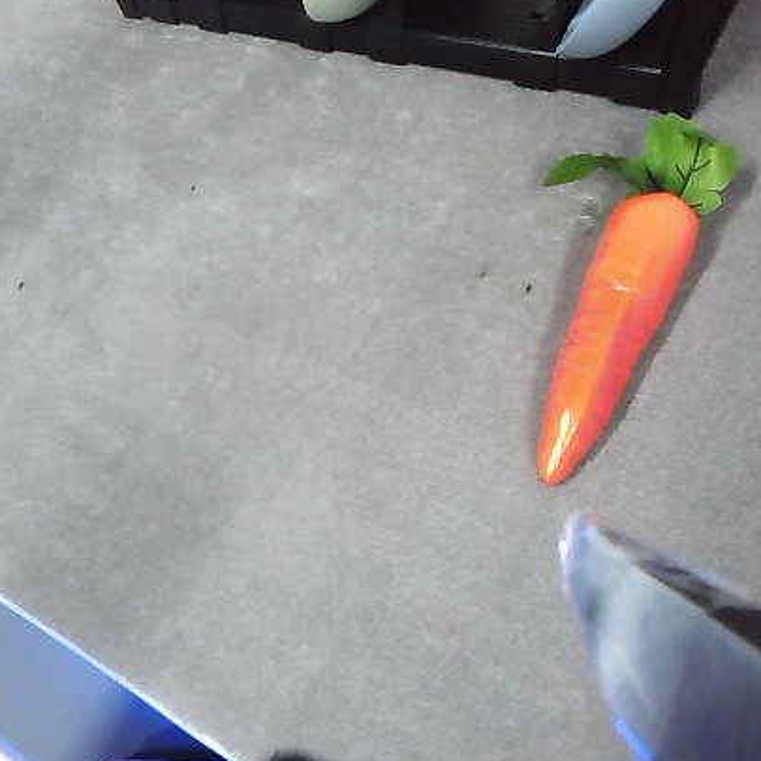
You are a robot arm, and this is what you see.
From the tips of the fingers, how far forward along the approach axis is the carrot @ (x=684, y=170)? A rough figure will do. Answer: 284 millimeters forward.
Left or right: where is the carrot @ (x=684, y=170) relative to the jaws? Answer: My answer: right.
